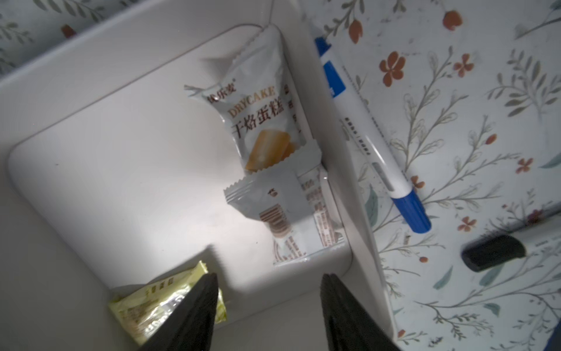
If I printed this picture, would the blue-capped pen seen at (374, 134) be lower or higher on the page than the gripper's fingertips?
higher
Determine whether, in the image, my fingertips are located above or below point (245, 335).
above
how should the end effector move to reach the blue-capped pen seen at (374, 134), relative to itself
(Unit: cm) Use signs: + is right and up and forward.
6.0, 5.4, 5.1
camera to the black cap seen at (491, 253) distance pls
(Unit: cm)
15.8
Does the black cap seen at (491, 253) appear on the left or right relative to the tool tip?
right
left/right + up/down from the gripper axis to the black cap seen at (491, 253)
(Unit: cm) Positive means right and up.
17.5, -3.7
